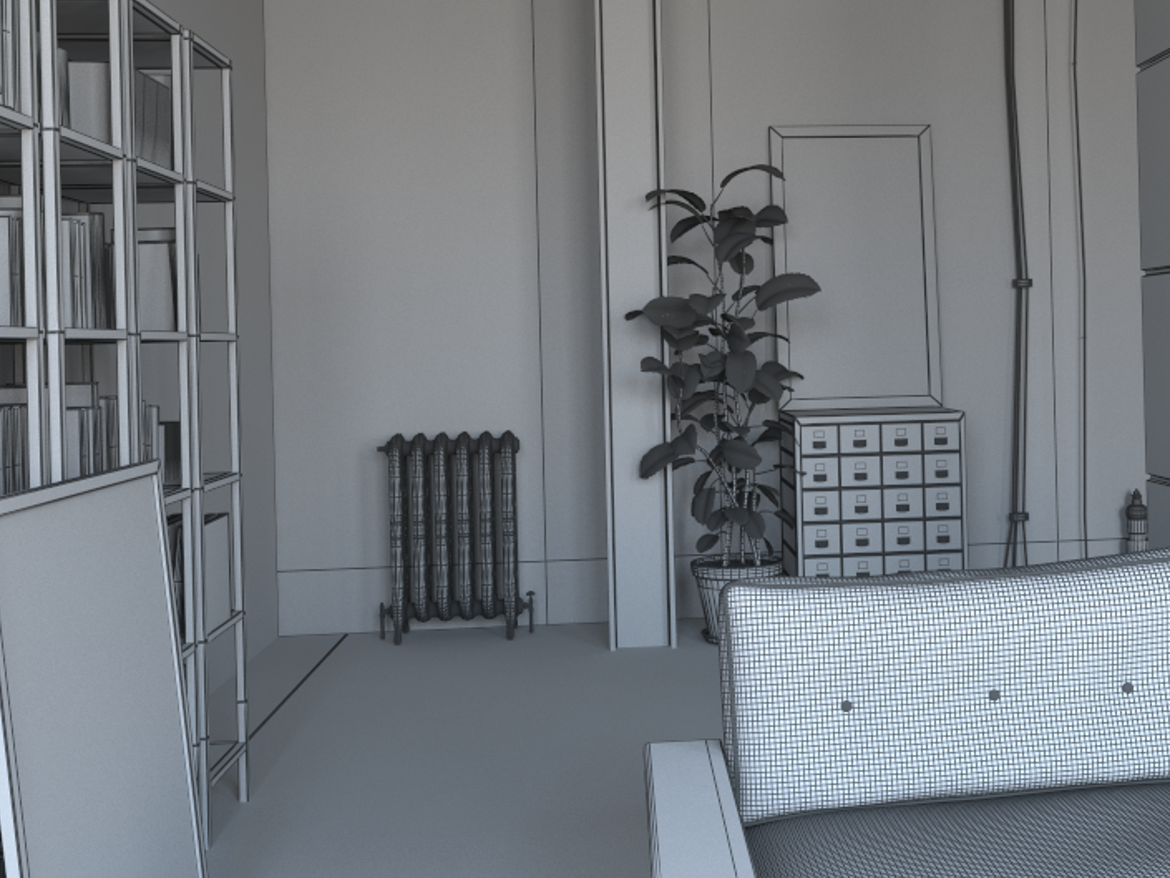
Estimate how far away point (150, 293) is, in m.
4.078
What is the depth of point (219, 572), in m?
4.240
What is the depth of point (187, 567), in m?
4.217
